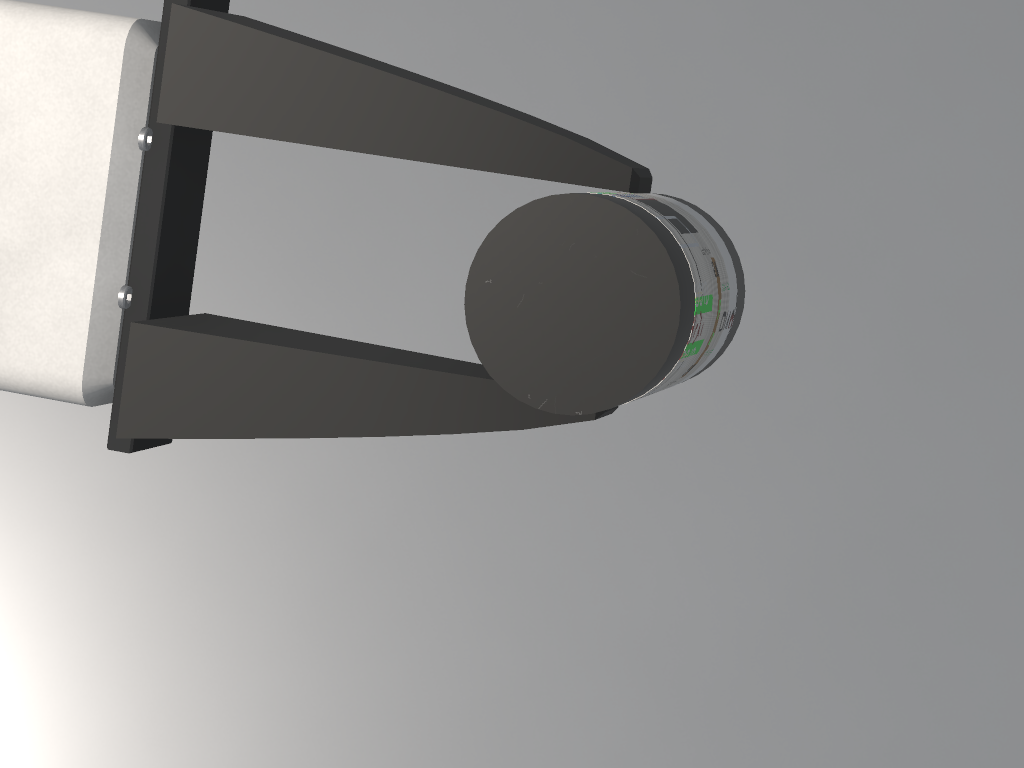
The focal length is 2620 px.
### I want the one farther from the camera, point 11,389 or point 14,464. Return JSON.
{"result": "point 14,464"}

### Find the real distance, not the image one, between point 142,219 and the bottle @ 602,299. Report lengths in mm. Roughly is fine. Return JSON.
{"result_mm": 118}

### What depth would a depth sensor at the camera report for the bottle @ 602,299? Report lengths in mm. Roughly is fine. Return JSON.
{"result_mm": 494}

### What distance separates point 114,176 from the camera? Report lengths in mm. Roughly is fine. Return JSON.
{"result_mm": 556}

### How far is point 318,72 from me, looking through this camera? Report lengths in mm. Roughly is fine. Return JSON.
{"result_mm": 541}

